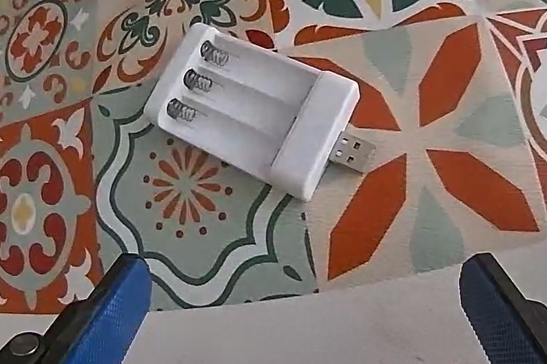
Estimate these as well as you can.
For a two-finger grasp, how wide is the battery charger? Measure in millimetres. 48 millimeters
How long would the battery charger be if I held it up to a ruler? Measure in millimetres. 90 millimeters
